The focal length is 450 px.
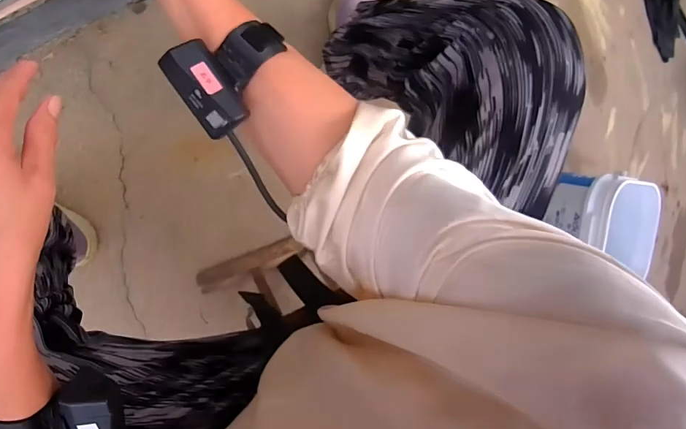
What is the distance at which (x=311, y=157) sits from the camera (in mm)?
308

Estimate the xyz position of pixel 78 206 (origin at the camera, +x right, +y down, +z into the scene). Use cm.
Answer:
(-41.7, -1.1, 62.7)

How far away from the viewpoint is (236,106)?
11.64 inches

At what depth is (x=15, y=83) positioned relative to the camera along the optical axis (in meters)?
0.187

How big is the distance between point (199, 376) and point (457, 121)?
0.319m

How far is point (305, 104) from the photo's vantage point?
30.2cm

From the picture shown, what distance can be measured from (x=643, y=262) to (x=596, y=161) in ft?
1.136

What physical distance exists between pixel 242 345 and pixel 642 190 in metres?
1.028

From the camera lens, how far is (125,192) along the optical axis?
0.649 metres

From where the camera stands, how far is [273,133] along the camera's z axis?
31.2 cm

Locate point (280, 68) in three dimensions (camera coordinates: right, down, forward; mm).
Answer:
(-42, -103, 304)

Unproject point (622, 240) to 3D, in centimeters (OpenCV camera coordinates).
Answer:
(63.6, 6.1, 87.2)

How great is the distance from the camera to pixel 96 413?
200 mm

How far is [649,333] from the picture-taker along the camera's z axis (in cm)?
15.0

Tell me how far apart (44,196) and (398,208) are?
196 mm

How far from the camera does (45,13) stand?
0.413m
